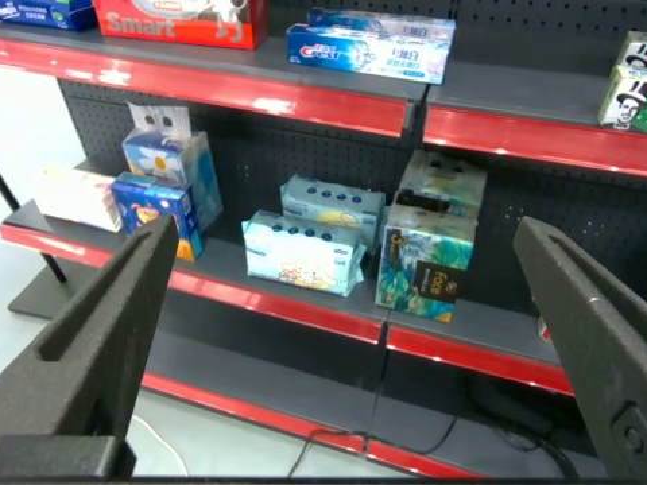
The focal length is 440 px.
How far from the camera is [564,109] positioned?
478 mm

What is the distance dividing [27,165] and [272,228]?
5.279 feet

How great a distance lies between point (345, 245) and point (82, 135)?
0.73 metres

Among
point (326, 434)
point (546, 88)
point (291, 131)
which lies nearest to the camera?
point (546, 88)

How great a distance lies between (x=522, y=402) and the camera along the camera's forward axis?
1039 mm

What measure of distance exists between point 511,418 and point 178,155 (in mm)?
925

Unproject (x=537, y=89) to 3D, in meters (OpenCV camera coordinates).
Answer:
(0.251, -0.179, 0.521)

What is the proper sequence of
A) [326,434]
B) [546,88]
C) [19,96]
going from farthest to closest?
[19,96] > [326,434] > [546,88]

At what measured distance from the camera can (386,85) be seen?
1.724 feet

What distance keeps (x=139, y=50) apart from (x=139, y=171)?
31.6 centimetres

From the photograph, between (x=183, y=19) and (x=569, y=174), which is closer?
(x=183, y=19)

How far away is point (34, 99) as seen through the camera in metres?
2.06

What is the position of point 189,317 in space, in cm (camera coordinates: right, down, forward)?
(-37.1, 20.8, 120.9)

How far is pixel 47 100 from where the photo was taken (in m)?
2.06

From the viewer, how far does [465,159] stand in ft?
2.65

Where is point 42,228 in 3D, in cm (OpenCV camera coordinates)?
(-60.3, -3.0, 92.9)

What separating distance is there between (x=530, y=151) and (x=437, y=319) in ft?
1.22

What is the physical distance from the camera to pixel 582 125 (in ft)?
1.50

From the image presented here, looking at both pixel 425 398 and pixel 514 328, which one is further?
pixel 425 398

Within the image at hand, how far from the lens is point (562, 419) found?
101.2 cm

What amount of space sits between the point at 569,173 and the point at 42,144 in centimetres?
204.7

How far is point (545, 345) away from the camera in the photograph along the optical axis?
734 millimetres

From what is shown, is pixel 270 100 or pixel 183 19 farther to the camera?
pixel 183 19
